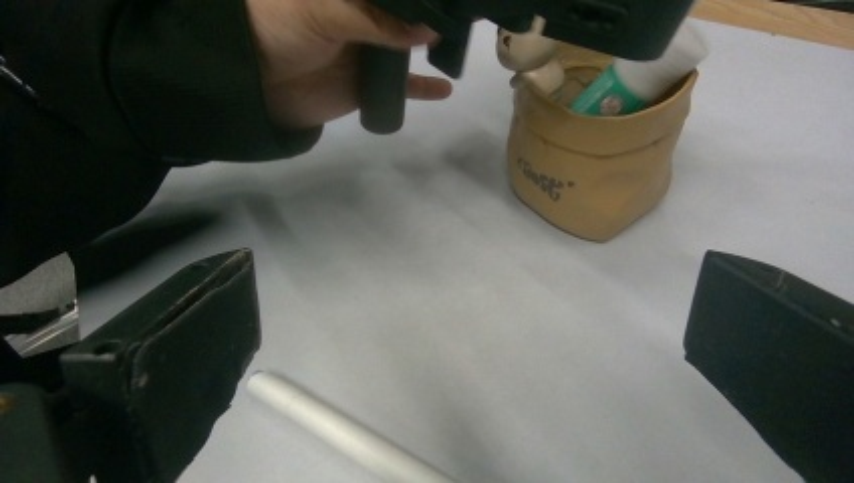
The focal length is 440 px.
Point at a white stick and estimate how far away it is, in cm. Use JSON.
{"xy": [343, 431], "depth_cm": 17.6}
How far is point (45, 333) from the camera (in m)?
1.11
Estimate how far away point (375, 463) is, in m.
0.17
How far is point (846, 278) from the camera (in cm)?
18.9
